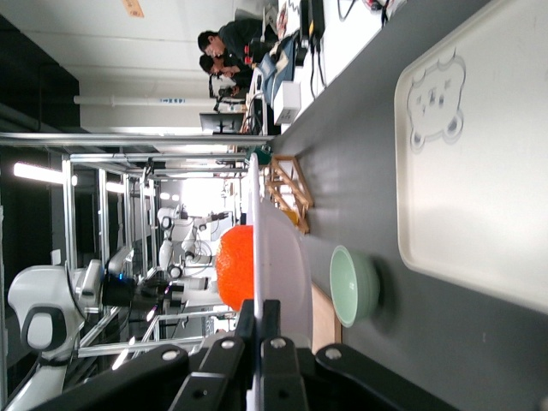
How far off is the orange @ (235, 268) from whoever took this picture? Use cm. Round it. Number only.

22

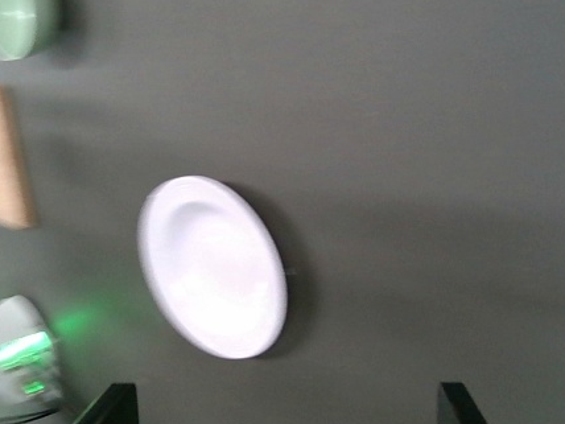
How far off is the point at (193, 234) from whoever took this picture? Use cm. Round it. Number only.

62

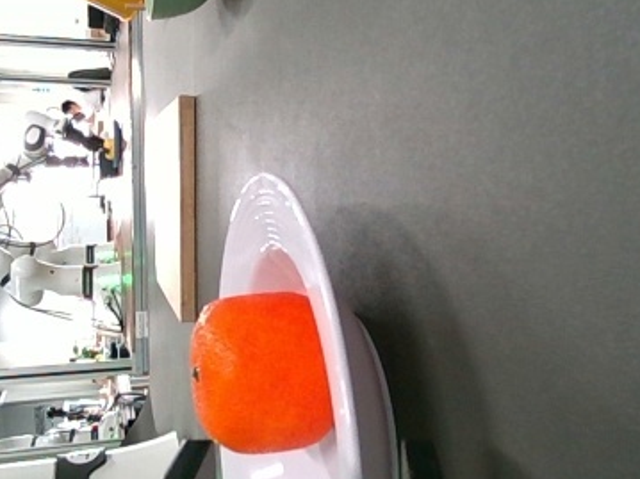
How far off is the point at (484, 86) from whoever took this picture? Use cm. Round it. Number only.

18

